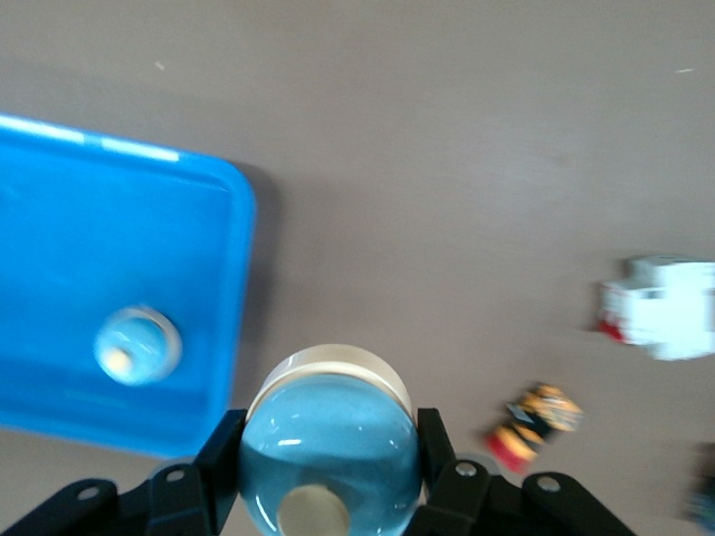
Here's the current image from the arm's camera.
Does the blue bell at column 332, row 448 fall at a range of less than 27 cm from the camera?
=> yes
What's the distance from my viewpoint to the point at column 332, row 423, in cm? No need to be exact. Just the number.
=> 12
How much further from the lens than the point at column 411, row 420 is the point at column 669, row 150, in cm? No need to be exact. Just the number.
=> 20
